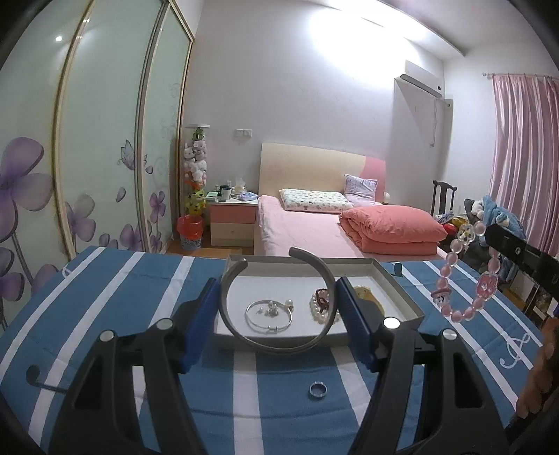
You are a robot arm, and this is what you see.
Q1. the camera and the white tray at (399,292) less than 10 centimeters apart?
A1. No.

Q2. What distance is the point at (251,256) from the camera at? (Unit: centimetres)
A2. 42 centimeters.

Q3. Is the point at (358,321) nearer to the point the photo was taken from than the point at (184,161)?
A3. Yes.

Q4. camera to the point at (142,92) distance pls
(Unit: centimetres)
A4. 103 centimeters.

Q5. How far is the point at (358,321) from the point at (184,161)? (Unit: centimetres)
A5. 220 centimeters.

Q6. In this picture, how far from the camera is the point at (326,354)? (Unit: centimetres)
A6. 25 centimeters.

